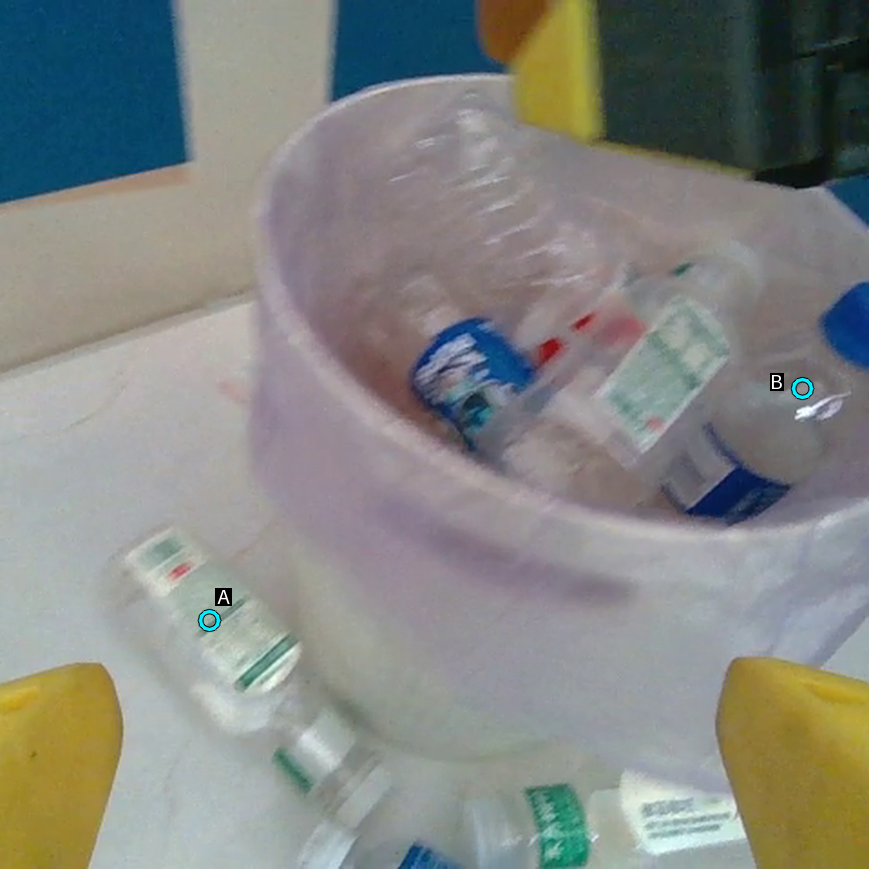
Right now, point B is 24.6 cm from the gripper tips.
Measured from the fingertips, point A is 33.5 cm away.
